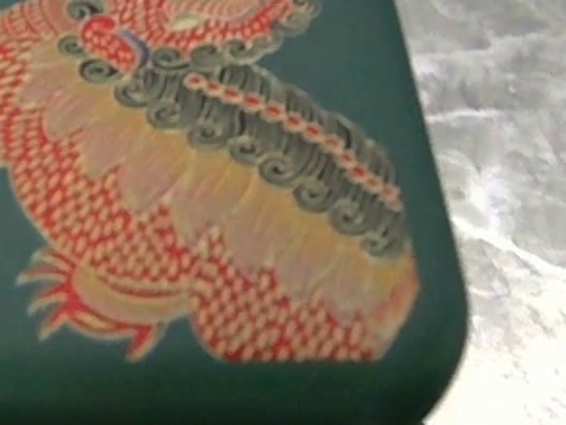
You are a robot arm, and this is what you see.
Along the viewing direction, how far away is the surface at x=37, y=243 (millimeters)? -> 52
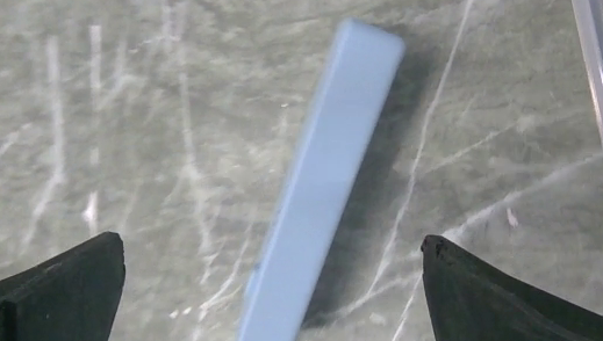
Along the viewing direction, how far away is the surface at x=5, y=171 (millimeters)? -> 371
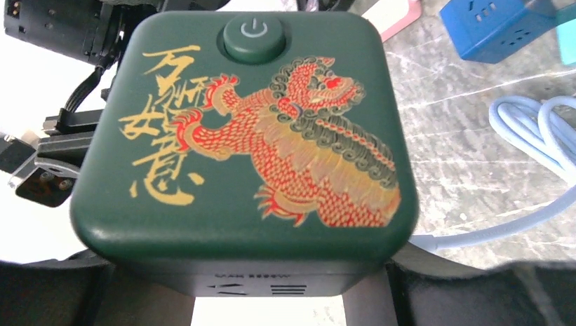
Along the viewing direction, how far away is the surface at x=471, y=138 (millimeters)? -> 338
